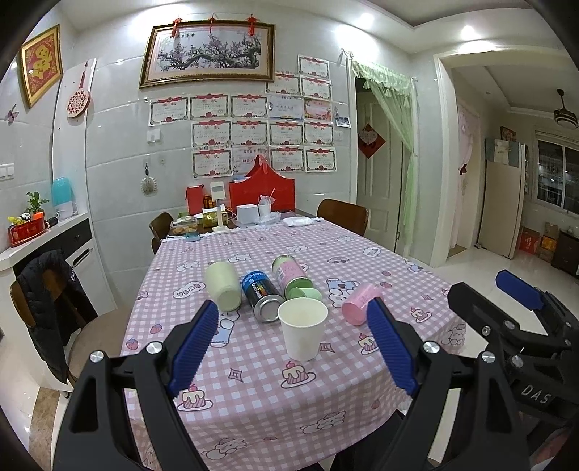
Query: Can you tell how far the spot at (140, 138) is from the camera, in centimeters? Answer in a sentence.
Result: Looking through the camera, the spot at (140, 138) is about 110.6cm away.
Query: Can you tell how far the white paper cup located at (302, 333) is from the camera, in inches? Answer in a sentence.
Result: The white paper cup located at (302, 333) is at a depth of 11.5in.
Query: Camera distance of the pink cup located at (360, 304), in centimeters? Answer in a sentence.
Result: The pink cup located at (360, 304) lies at roughly 38.2cm from the camera.
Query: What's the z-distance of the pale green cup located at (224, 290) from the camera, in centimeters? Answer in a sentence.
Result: The z-distance from the camera to the pale green cup located at (224, 290) is 42.3cm.
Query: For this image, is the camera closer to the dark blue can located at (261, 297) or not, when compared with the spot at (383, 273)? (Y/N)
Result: Y
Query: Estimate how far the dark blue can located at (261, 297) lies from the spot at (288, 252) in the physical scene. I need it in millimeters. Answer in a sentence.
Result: A straight line from the spot at (288, 252) to the dark blue can located at (261, 297) would be 376mm long.
